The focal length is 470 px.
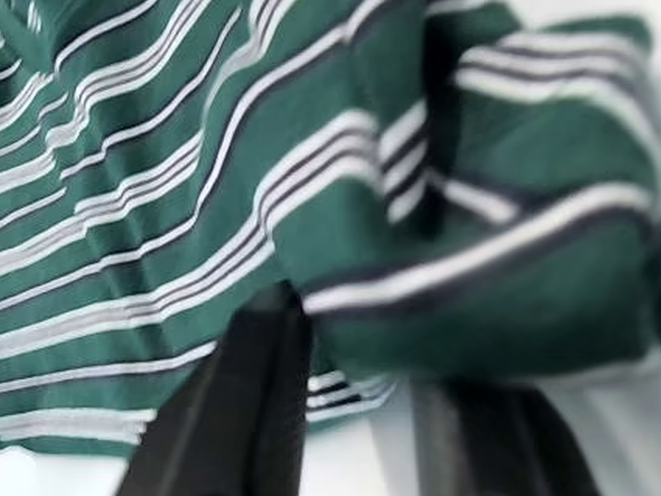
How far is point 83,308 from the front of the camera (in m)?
0.19

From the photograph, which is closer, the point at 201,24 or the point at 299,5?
the point at 299,5

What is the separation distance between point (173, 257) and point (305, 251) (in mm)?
83

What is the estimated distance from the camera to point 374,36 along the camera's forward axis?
0.266ft

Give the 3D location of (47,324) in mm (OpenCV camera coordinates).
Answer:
(-122, 33, 208)

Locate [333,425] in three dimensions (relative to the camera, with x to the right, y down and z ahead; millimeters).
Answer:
(1, 44, 118)

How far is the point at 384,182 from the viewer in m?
0.08

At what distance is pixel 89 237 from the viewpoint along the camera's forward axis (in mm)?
179

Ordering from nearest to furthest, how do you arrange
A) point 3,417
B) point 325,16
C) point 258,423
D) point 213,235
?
point 258,423 → point 325,16 → point 213,235 → point 3,417

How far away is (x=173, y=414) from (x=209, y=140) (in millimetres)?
87

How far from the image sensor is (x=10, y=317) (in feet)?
0.76

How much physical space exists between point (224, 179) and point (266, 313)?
0.210 ft

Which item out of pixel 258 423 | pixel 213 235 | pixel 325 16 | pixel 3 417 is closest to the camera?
pixel 258 423

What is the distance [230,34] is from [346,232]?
3.25 inches

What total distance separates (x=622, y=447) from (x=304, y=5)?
102mm

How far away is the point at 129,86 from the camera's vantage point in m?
0.17

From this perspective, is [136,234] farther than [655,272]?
Yes

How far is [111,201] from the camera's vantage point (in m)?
0.17

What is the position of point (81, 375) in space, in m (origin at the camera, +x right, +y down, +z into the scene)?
(-0.098, 0.050, 0.190)

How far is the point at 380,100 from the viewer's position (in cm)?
7.9

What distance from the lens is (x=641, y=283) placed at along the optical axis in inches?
2.64

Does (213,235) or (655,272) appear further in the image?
(213,235)
